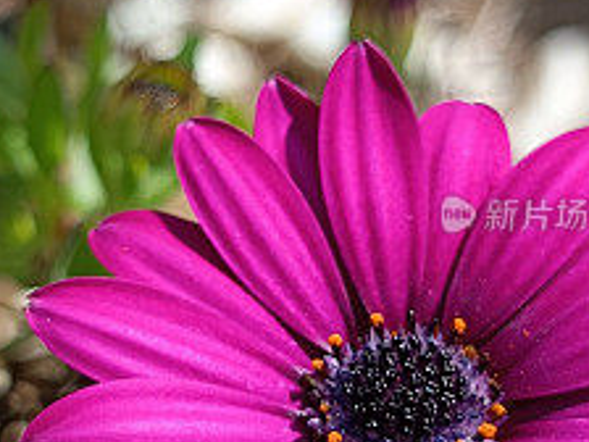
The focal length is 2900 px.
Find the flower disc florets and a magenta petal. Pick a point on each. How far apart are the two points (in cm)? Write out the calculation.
Flower disc florets: at (400, 409), depth: about 21.1 cm
Magenta petal: at (374, 180), depth: about 21.5 cm
Offset in the image plane: about 1.7 cm
Depth offset = 21.5 - 21.1 = 0.4 cm
Distance = sqrt(offset in the image plane^2 + depth offset^2) = sqrt(1.7^2 + 0.4^2) = 1.7 cm
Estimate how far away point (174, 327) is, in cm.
21.0
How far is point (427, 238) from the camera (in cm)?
21.8
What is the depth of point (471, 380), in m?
0.217
